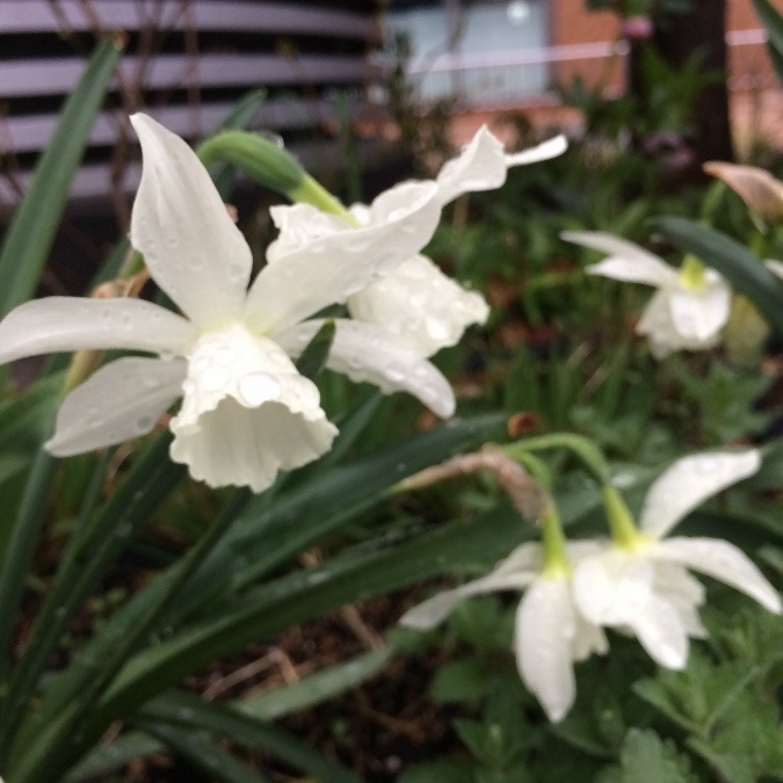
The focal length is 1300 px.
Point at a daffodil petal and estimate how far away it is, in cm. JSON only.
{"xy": [186, 230], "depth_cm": 19.7}
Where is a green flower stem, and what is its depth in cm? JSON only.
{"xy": [568, 444], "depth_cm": 26.0}
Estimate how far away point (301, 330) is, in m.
0.21
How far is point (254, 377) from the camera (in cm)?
19.3
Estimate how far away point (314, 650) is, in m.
0.38
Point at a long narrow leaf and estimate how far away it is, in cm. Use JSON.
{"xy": [316, 687], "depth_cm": 32.4}
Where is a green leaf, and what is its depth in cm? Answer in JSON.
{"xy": [305, 604], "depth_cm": 26.5}
